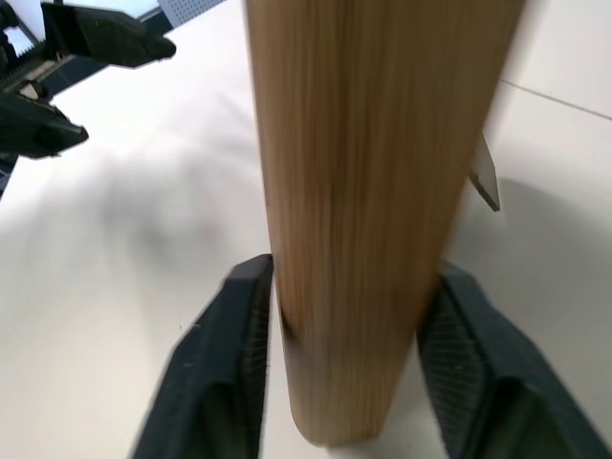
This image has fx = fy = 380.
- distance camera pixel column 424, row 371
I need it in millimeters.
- About 87 millimeters.
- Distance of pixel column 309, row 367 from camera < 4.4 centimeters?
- No.
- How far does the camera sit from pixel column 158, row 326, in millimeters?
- Its depth is about 181 millimeters.
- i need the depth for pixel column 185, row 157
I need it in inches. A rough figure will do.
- Close to 11 inches.
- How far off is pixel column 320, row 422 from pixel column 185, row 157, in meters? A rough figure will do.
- My estimate is 0.22 meters.
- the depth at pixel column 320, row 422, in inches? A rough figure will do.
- That's 4 inches.
